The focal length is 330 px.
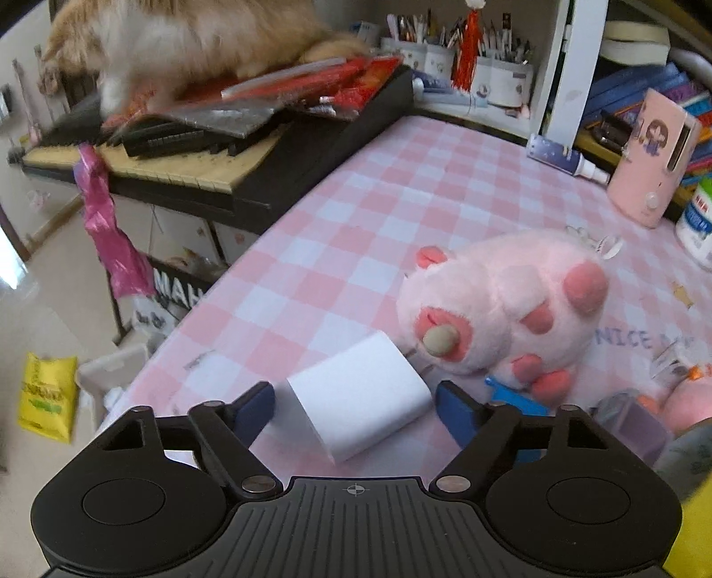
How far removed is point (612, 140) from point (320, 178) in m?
0.415

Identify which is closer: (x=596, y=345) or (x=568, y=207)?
(x=596, y=345)

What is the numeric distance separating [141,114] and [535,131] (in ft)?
1.785

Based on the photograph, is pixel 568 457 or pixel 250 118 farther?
pixel 250 118

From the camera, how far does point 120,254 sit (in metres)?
0.425

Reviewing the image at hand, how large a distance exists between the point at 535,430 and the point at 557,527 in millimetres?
45

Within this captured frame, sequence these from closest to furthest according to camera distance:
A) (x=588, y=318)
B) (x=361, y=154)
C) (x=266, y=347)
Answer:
(x=588, y=318), (x=266, y=347), (x=361, y=154)

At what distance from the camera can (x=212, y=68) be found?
0.952 feet

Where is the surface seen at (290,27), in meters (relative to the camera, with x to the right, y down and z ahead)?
(-0.085, -0.355, 0.304)

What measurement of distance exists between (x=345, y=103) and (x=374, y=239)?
0.169 meters

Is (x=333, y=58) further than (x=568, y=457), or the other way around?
(x=333, y=58)

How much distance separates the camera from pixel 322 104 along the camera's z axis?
291 millimetres

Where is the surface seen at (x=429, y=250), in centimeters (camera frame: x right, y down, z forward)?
(3.6, -2.8, 16.3)

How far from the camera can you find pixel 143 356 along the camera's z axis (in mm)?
827

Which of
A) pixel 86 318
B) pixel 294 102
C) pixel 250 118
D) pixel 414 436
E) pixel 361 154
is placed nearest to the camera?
pixel 414 436

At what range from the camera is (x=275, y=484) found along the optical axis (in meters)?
0.061

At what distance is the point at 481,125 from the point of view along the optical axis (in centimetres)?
41.7

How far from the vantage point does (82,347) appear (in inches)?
39.52

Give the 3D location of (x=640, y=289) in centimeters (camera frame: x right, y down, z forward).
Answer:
(25.6, -1.6, 22.0)

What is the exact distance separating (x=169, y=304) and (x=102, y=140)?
615 mm

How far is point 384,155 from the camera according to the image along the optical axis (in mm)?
325

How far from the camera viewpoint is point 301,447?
146mm

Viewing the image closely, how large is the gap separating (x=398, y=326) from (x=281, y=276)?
0.269 ft
